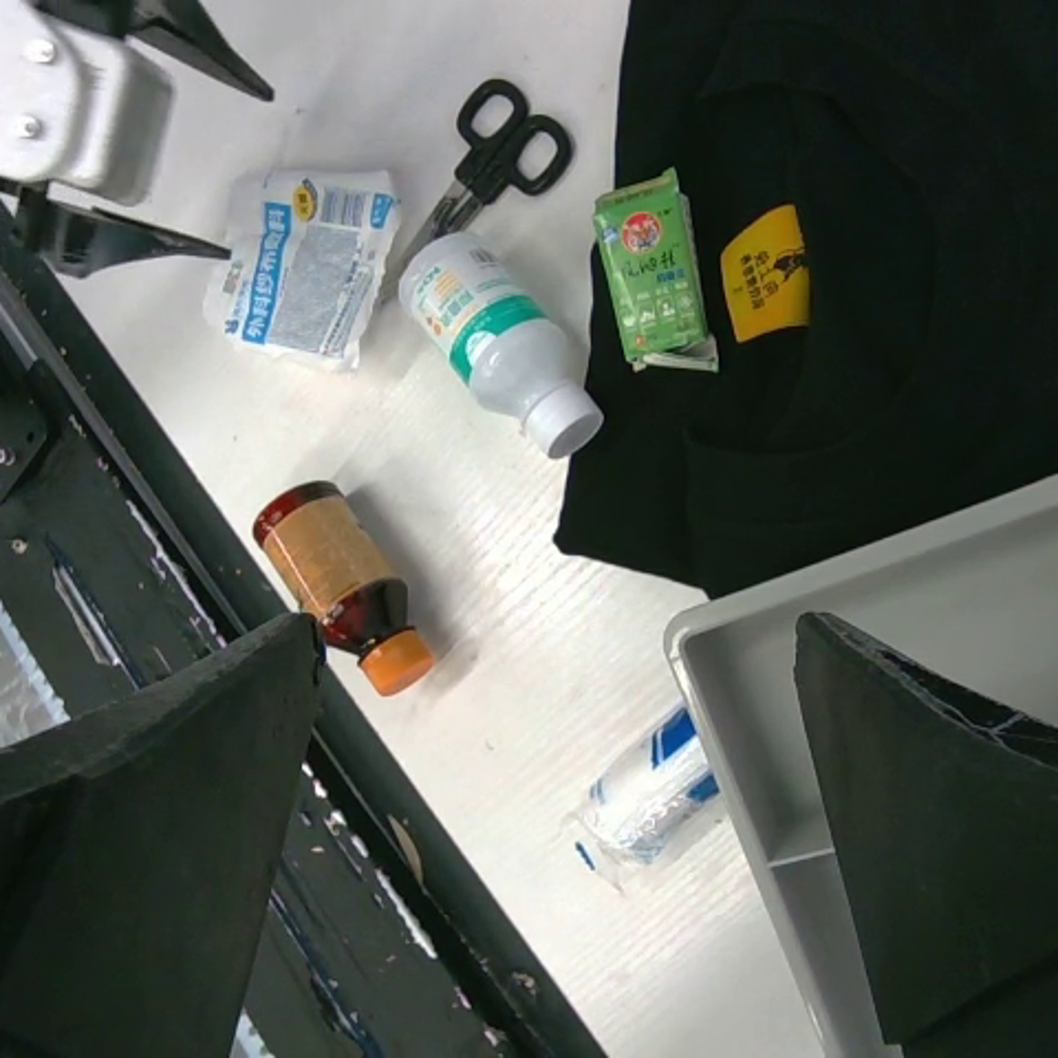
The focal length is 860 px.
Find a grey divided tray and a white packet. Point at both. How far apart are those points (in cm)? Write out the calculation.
Grey divided tray: pixel (1030, 596), depth ≈ 28.1 cm
White packet: pixel (309, 232), depth ≈ 41.3 cm
Difference across the image ≈ 32.2 cm
Depth difference = 41.3 - 28.1 = 13.2 cm
Straight-line distance = √(difference across the image² + depth difference²) = √(32.2² + 13.2²) = 34.8 cm
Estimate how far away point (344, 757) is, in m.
0.430
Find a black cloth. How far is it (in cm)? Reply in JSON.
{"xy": [1023, 186], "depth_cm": 28.2}
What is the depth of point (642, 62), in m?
0.349
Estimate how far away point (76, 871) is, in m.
0.075
